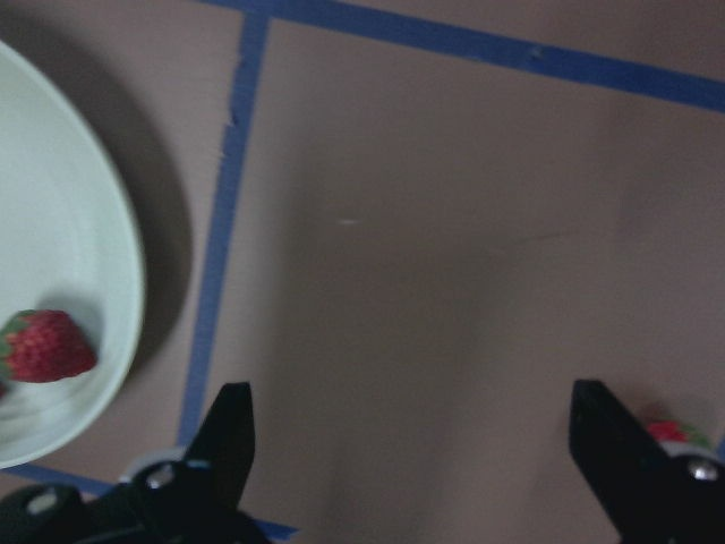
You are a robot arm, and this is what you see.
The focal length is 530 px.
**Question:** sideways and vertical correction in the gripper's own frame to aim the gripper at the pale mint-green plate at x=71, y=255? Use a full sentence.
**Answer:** The sideways and vertical offset from the gripper's axis to the pale mint-green plate at x=71, y=255 is 13.7 cm left and 3.1 cm up.

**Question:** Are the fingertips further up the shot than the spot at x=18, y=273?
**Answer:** No.

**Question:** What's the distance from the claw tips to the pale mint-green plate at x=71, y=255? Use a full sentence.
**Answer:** The pale mint-green plate lies roughly 15.5 cm from the fingertips.

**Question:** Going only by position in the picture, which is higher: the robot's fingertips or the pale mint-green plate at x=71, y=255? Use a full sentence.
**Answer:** The pale mint-green plate at x=71, y=255 is higher in the picture.

